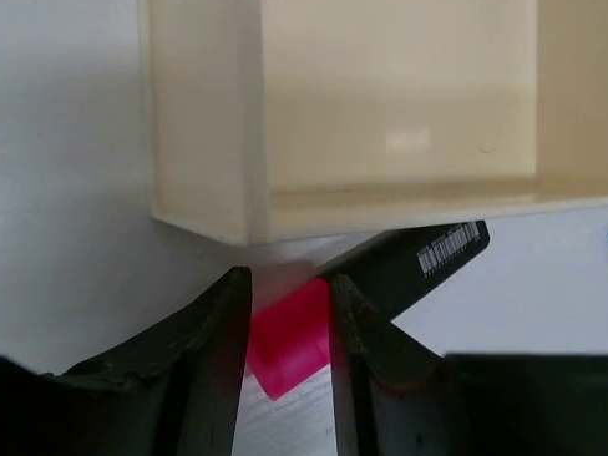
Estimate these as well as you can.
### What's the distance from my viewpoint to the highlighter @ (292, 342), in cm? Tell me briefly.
14.8 centimetres from the camera.

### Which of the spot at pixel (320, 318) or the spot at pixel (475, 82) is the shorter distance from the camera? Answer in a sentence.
It's the spot at pixel (320, 318).

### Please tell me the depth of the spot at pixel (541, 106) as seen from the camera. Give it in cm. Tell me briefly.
Around 20.8 centimetres.

